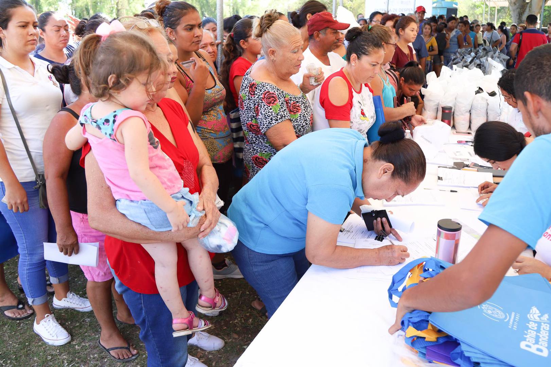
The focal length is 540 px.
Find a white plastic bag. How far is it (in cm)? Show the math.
Pixel: (464, 107)
Edge pixels: (459, 130), (477, 69)
Size in pixels = sqrt((477 - 459)^2 + (130 - 69)^2) = 64 px
Actual size ≈ 48.4 cm
Distance = focal length * actual size / size in pixels = 540 * 48.4 / 64 = 408.4 cm
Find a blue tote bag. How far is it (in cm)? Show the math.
Pixel: (378, 120)
Edge pixels: (372, 142), (380, 95)
Size in pixels = sqrt((380 - 372)^2 + (142 - 95)^2) = 48 px
Actual size ≈ 29.0 cm
Distance = focal length * actual size / size in pixels = 540 * 29.0 / 48 = 326.2 cm
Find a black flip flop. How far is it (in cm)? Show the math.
Pixel: (119, 348)
Edge pixels: (97, 343), (137, 357)
Size in pixels = sqrt((137 - 97)^2 + (357 - 343)^2) = 42 px
Actual size ≈ 21.2 cm
Distance = focal length * actual size / size in pixels = 540 * 21.2 / 42 = 272.6 cm
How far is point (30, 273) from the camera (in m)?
2.835
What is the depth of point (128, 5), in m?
5.598
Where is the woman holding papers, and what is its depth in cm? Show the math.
Pixel: (77, 215)
Edge pixels: (53, 68), (117, 359)
Size in pixels = sqrt((117 - 53)^2 + (359 - 68)^2) = 298 px
Actual size ≈ 134.9 cm
Distance = focal length * actual size / size in pixels = 540 * 134.9 / 298 = 244.4 cm
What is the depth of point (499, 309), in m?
1.711
